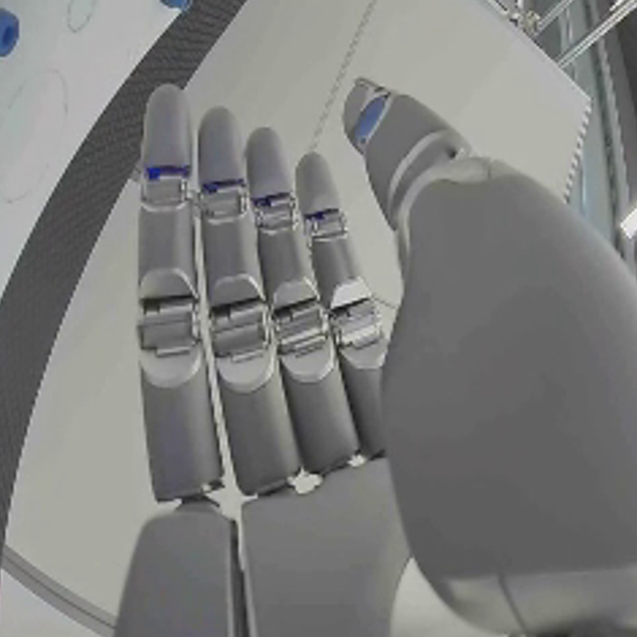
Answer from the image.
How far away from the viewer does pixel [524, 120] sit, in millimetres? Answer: 1172 millimetres
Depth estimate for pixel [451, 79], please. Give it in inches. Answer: 44.3 inches
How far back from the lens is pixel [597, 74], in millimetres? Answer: 1965 millimetres
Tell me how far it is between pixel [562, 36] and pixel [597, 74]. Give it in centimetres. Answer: 40.6 centimetres
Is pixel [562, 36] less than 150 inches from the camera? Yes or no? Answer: yes
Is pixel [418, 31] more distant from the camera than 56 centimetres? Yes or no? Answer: yes
